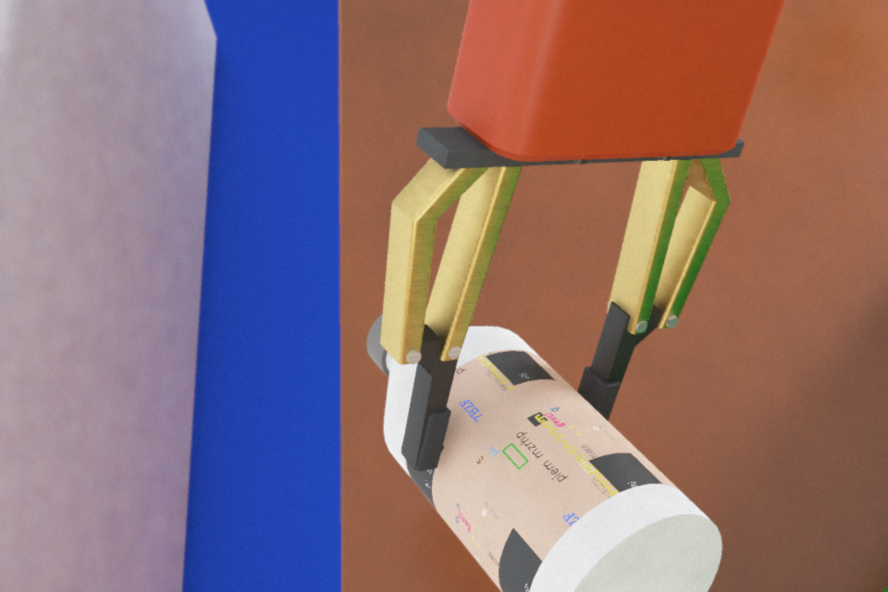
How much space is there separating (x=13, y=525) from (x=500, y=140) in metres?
0.666

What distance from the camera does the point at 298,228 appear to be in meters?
1.553

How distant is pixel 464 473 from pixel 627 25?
0.508 feet

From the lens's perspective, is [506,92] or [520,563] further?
[520,563]

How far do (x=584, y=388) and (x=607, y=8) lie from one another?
0.162 m

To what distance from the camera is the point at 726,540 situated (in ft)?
1.834

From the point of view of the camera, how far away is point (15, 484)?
887 mm

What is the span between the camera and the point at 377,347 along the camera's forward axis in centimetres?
47.5

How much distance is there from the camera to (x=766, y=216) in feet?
2.116

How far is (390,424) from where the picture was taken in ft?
1.428

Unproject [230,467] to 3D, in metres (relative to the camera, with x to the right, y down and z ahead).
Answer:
(-0.246, 0.198, 1.394)

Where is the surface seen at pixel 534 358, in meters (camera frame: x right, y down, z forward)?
(0.032, 0.022, 0.432)

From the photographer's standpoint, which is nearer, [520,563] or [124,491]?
[520,563]

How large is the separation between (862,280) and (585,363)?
151mm

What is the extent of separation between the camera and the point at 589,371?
44.1cm

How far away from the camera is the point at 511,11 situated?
327mm

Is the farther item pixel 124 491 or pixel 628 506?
pixel 124 491
